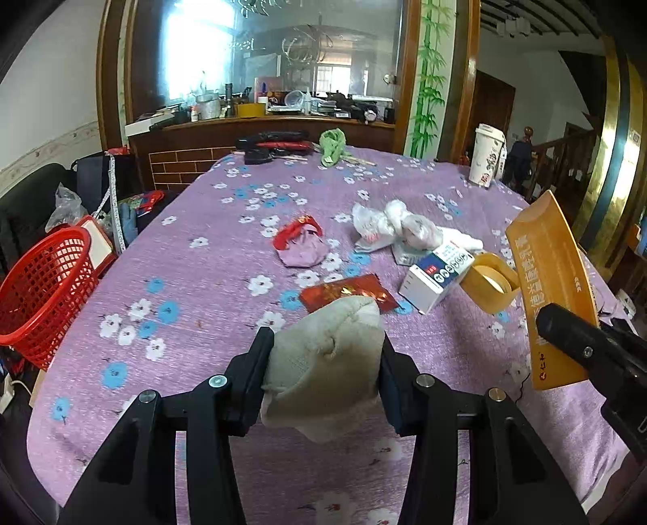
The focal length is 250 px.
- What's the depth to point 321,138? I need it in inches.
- 24.0 in.
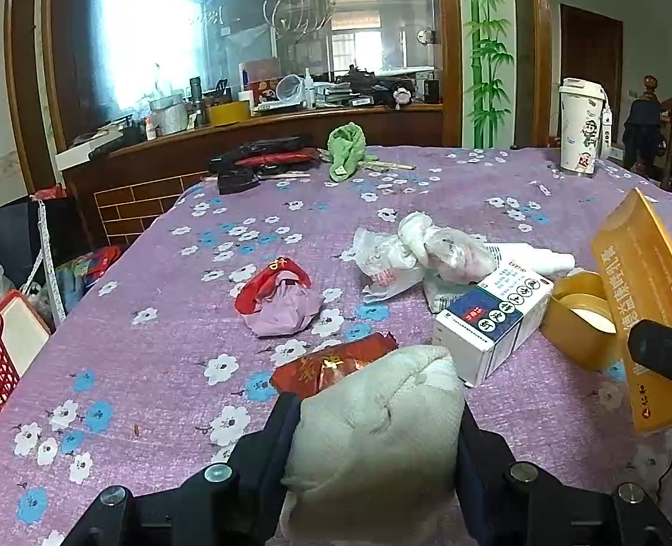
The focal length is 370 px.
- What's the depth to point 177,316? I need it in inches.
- 11.0 in.
